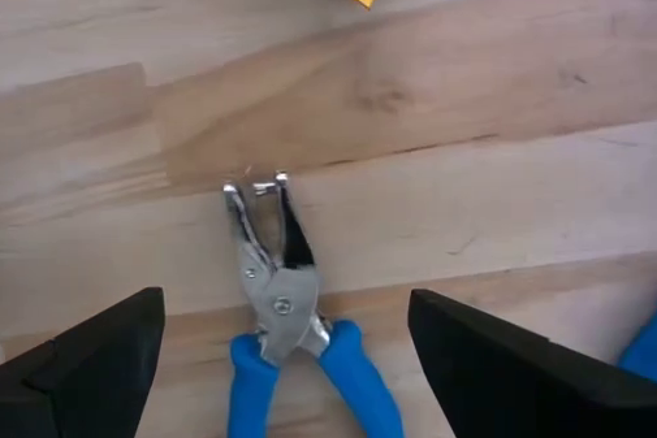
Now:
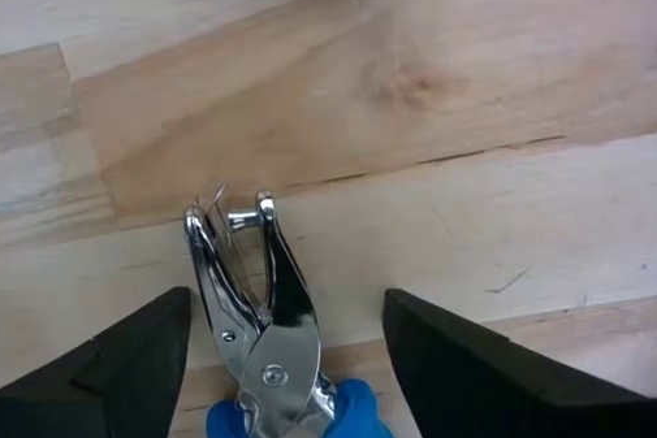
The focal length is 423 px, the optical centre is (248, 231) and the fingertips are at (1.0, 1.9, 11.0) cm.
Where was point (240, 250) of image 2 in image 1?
[261, 212]
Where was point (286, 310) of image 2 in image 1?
[296, 256]
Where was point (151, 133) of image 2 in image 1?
[200, 126]
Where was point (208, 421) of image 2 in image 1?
[232, 350]
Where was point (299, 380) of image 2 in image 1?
[302, 310]
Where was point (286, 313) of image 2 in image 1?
[296, 258]
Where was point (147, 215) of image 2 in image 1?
[196, 185]
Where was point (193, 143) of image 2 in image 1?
[230, 134]
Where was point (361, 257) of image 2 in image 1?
[353, 222]
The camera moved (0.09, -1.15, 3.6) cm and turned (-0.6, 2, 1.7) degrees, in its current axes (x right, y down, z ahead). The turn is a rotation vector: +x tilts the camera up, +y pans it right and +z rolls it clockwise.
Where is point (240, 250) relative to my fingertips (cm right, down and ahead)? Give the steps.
Same point in image 1: (261, 212)
Lens distortion: small
With the camera's turn undone = (261, 212) rotated by (0.6, -2, -1.7) degrees = (246, 207)
Shift in y = 207 - 250 = -43 px
Pixels from centre = 207 - 231 = -24 px
Depth = (focal length * move down - pixels from centre * move ahead) / shift = (423 * (-1.15) - (-24) * 3.6) / (-43) = (-486.45 - (-86.4)) / (-43) = -400.05 / (-43) = 9.3 cm
Right of the camera = (x - centre x) * depth / focal length = (240 - 248) * 9.3 / 423 = -0.2 cm
Down from the camera = (y - centre y) * depth / focal length = (250 - 231) * 9.3 / 423 = 0.4 cm
Offset = (right, down, depth) - fingertips = (-0.2, 0.4, 9.3) - (1.0, 1.9, 11.0) = (-1.2, -1.5, -1.7) cm
Between the fingers? no
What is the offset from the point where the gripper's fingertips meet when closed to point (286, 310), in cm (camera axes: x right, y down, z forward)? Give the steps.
Same point in image 1: (296, 256)
Lens distortion: small
With the camera's turn undone = (296, 256) rotated by (0.6, -2, -1.7) degrees = (282, 250)
Shift in y = 250 - 310 = -60 px
Pixels from centre = 250 - 231 = 19 px
Depth = (focal length * move down - pixels from centre * move ahead) / shift = (423 * (-1.15) - 19 * 3.6) / (-60) = (-486.45 - 68.4) / (-60) = -554.85 / (-60) = 9.2 cm
Right of the camera = (x - centre x) * depth / focal length = (286 - 248) * 9.2 / 423 = 0.8 cm
Down from the camera = (y - centre y) * depth / focal length = (310 - 231) * 9.2 / 423 = 1.7 cm
Offset = (right, down, depth) - fingertips = (0.8, 1.7, 9.2) - (1.0, 1.9, 11.0) = (-0.2, -0.2, -1.8) cm
Between the fingers? yes
